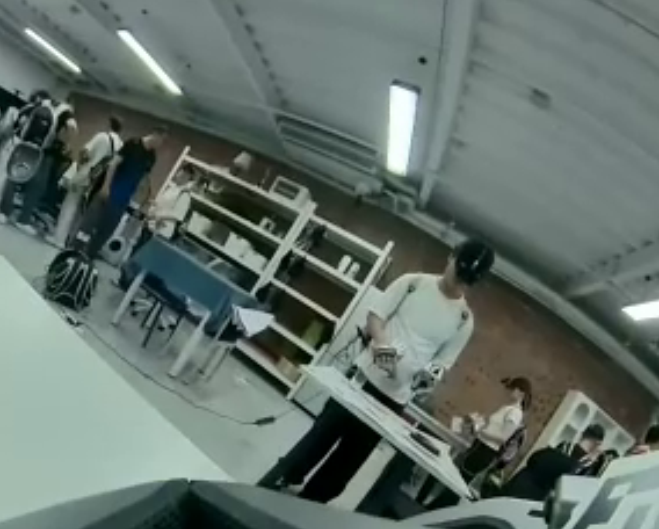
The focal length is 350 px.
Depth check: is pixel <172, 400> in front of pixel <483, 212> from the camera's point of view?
yes
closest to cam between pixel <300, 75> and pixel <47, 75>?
pixel <300, 75>
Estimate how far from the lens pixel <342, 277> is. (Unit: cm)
395
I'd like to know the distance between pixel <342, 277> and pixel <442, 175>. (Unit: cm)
152
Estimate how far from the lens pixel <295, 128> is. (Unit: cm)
430
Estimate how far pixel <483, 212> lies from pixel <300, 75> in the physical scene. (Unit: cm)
243
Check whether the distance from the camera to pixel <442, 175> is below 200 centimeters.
no
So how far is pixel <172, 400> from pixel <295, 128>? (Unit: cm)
351
